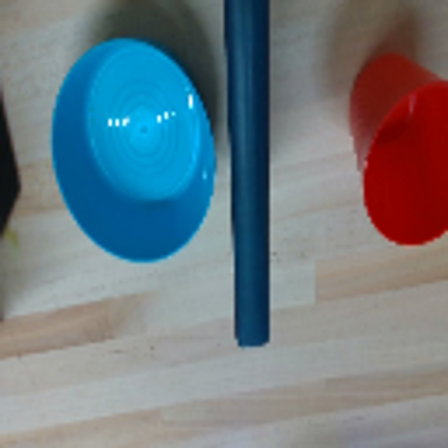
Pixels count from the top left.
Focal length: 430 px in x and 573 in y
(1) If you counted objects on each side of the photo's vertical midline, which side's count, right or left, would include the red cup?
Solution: right
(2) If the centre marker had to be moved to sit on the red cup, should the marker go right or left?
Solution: right
